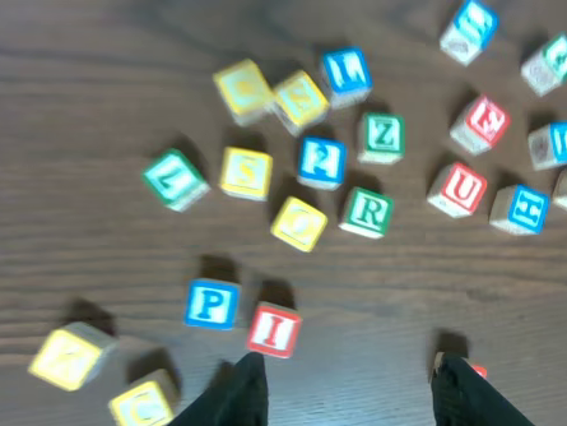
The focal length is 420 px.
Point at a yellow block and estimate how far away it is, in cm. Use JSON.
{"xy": [300, 223], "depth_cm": 29.5}
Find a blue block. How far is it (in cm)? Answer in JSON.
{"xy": [212, 304], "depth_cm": 28.1}
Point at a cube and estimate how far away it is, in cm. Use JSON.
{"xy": [70, 357], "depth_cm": 26.3}
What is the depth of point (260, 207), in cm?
32.0
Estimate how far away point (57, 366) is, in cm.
26.1
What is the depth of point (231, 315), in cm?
28.2
